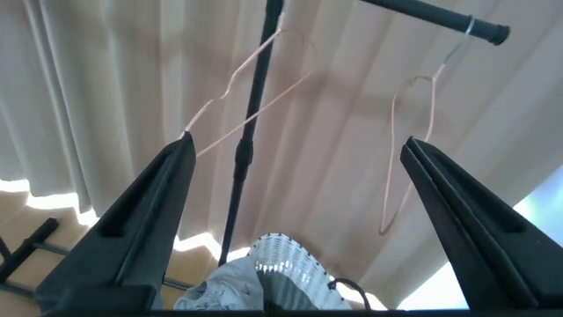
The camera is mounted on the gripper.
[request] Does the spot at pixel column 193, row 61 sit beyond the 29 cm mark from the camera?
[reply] yes
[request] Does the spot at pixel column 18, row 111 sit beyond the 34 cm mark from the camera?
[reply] yes
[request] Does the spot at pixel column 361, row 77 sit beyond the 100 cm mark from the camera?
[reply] no
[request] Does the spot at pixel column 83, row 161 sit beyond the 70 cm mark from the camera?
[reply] yes
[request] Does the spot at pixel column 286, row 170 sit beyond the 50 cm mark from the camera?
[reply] yes
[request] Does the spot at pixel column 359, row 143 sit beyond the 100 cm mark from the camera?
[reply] no
